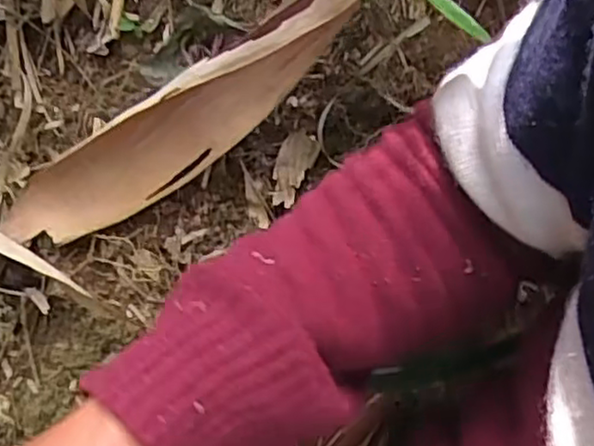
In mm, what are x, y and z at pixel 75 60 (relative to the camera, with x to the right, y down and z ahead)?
(-135, -99, 416)

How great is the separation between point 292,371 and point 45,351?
0.698 feet

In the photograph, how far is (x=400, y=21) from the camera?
15.23 inches

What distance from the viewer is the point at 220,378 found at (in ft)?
0.872

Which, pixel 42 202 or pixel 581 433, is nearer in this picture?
pixel 581 433

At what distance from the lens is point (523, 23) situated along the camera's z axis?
29.3 centimetres

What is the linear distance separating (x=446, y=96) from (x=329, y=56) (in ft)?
0.349

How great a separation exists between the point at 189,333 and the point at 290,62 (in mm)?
175

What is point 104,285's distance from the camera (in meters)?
0.420

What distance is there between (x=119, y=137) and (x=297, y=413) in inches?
7.93

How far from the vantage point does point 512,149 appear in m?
0.262

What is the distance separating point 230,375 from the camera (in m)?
0.268

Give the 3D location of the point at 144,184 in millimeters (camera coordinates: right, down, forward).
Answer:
(-89, -23, 401)

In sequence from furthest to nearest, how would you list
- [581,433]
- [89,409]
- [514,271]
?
[514,271], [89,409], [581,433]

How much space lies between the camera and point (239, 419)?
0.890ft

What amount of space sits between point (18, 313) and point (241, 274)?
0.625 feet

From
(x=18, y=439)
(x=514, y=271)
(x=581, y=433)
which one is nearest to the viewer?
(x=581, y=433)

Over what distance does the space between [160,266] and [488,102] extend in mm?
218

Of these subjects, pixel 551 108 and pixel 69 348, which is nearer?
pixel 551 108

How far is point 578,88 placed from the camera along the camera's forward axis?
0.732 feet

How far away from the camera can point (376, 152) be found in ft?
1.081

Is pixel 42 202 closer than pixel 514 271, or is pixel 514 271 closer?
pixel 514 271

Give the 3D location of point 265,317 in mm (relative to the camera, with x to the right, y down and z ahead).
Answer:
(-12, 37, 272)
